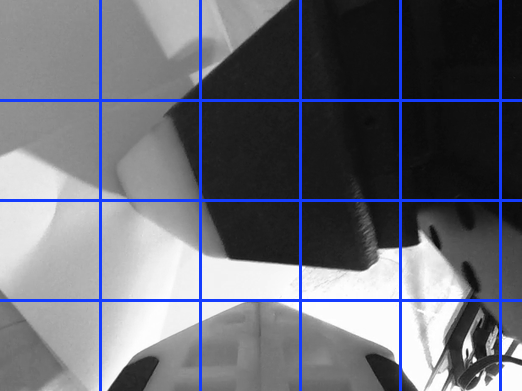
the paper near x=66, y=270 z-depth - 8.9 cm
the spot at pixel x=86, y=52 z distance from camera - 8.9 cm
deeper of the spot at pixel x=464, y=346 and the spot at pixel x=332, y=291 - the spot at pixel x=464, y=346
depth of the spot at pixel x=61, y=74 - 8.6 cm
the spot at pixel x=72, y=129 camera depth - 8.8 cm
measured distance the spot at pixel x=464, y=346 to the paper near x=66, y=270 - 32.2 cm
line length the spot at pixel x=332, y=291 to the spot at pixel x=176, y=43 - 13.4 cm
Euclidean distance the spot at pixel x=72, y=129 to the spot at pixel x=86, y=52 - 2.2 cm
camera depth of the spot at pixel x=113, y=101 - 9.5 cm
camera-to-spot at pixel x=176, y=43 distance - 10.7 cm
